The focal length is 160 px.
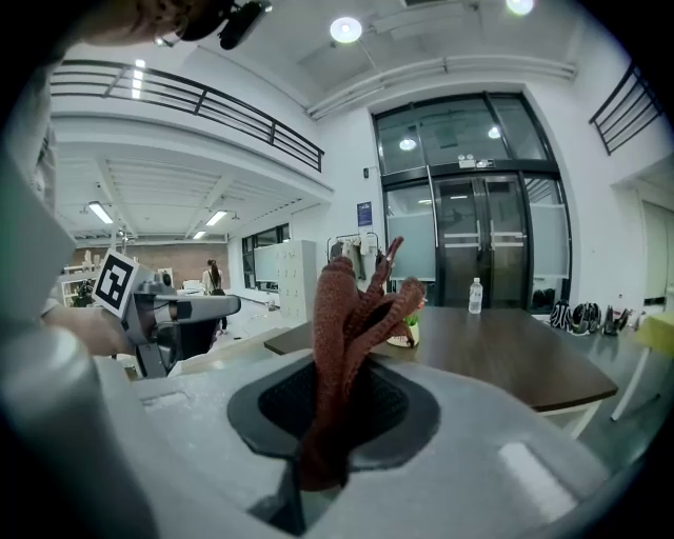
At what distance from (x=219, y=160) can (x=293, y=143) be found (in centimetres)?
173.9

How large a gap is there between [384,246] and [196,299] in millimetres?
2931

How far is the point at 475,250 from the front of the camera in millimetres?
2110

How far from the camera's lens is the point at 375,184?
265.9 cm

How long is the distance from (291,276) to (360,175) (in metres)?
2.544

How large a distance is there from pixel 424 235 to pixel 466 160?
1.498 meters

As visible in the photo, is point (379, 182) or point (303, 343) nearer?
point (303, 343)

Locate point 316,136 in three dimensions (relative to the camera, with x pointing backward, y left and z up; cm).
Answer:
(-305.4, 50.9, 317.4)

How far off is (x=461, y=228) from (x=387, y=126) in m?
2.667

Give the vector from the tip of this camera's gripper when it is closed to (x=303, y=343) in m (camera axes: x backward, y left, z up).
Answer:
(-0.486, 0.129, -0.232)

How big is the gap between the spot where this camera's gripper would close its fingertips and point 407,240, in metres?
2.996

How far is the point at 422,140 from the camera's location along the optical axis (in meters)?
2.329

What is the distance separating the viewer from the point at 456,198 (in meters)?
2.179

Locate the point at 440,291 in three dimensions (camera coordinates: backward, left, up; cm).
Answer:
(-245.3, -175.6, -33.0)

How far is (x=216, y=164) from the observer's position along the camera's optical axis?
4.683ft

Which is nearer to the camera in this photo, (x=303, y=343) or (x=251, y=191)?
(x=303, y=343)

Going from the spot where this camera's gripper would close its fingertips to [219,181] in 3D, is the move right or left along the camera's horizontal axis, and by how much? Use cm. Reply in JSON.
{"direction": "left", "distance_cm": 201.0}

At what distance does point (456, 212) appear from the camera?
2213mm

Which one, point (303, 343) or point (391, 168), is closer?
point (303, 343)

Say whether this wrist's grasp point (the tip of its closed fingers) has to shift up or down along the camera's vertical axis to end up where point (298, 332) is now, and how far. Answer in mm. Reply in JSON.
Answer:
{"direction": "down", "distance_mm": 222}

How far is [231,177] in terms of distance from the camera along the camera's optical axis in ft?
6.296

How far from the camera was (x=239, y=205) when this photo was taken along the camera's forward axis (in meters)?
3.412

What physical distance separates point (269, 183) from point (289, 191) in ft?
1.364

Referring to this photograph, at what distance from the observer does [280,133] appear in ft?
7.262

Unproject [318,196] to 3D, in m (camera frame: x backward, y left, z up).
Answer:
(-2.857, 0.375, 1.440)
